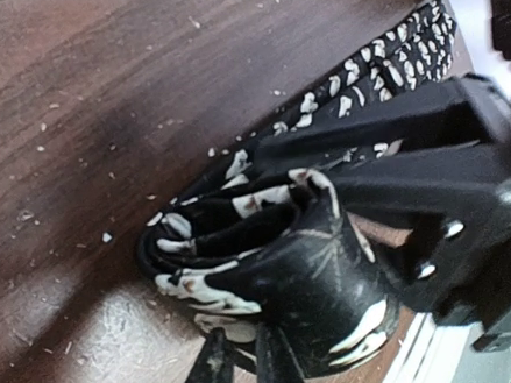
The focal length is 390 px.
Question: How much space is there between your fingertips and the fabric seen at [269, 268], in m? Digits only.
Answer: 0.029

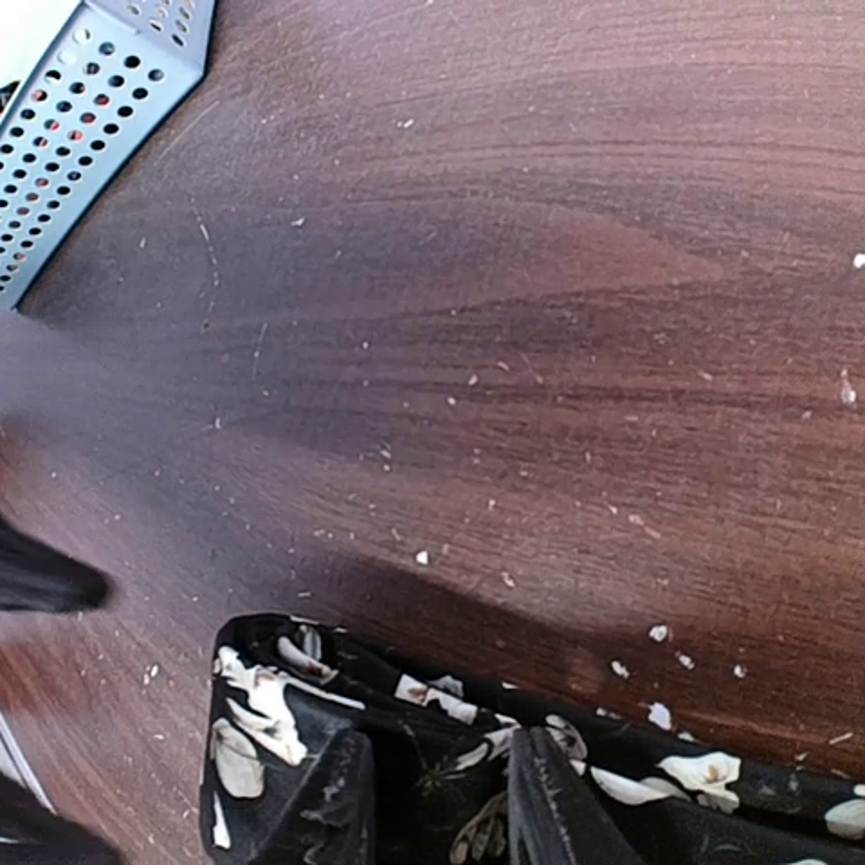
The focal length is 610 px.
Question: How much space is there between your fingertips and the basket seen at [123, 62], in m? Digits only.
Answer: 0.321

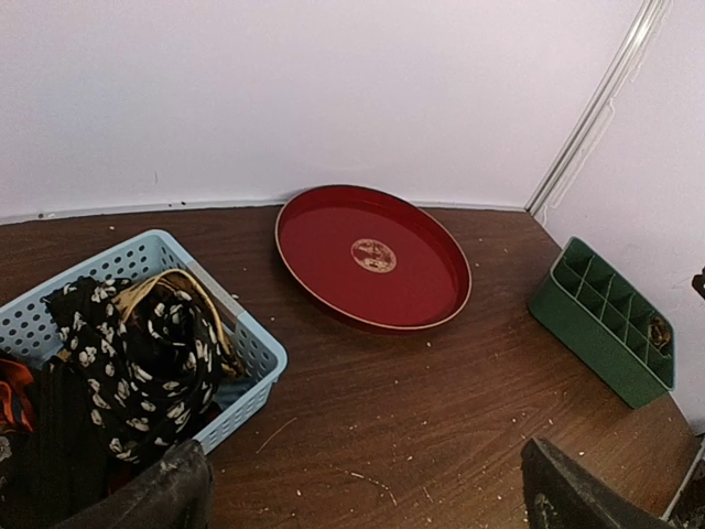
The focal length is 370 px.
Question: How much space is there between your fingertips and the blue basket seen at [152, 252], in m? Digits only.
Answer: 0.356

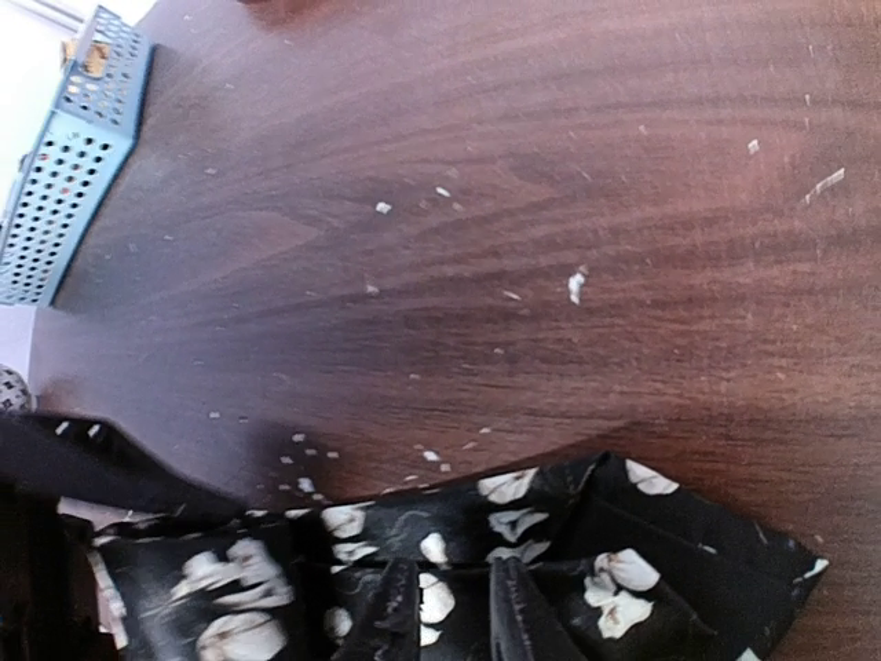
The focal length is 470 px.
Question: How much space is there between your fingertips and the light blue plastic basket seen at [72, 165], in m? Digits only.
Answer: 0.407

